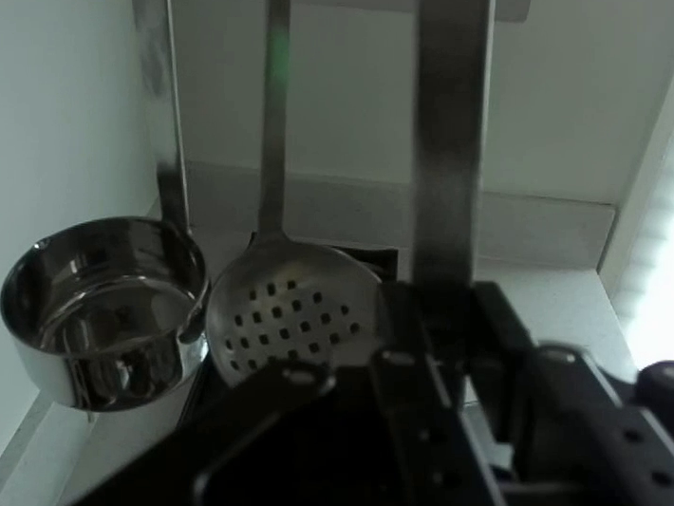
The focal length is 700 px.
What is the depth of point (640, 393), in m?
0.12
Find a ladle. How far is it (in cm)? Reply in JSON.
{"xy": [103, 314], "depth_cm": 26.5}
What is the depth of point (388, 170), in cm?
102.4
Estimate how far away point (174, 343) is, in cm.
24.0
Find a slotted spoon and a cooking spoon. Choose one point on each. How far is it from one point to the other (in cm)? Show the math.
Slotted spoon: at (293, 309), depth ≈ 26.9 cm
Cooking spoon: at (451, 102), depth ≈ 13.4 cm
Offset across the image ≈ 6.0 cm
Depth offset = 26.9 - 13.4 = 13.5 cm
Total distance = √(offset across the image² + depth offset²) = √(6.0² + 13.5²) = 14.8 cm
